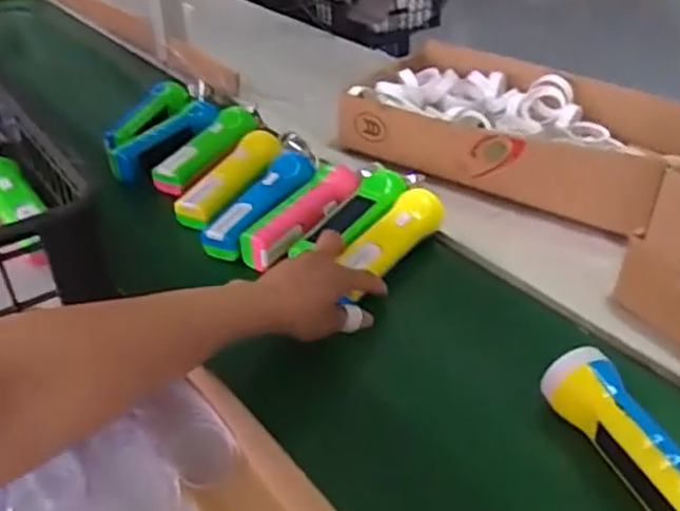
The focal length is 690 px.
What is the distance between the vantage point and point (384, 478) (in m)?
0.512

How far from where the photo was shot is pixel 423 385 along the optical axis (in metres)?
0.583

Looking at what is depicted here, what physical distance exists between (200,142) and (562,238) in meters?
0.415

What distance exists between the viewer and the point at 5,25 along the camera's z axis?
129.1 cm

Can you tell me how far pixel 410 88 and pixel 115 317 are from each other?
571 millimetres

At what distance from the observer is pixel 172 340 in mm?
404

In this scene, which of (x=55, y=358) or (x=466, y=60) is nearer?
(x=55, y=358)

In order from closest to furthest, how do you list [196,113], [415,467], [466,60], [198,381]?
[198,381] → [415,467] → [196,113] → [466,60]

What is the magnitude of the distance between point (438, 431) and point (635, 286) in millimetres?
216

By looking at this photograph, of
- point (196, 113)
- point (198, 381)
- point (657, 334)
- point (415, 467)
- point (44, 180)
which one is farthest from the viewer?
point (196, 113)

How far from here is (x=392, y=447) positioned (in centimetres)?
53.1

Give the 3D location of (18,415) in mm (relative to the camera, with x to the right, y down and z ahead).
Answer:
(-155, 77, 332)

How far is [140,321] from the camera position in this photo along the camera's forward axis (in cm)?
39.9

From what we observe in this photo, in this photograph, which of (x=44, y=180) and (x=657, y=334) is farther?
(x=44, y=180)

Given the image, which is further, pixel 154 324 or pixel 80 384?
pixel 154 324

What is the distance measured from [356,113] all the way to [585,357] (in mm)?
437

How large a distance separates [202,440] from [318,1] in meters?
1.651

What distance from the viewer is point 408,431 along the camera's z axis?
1.779ft

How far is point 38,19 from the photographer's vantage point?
129.2cm

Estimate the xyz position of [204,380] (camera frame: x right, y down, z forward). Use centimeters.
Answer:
(-9.2, 8.5, 46.7)

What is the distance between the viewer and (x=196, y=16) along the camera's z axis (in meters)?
1.343

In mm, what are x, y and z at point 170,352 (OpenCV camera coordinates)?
(-99, 56, 401)

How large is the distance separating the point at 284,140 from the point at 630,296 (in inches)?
16.03
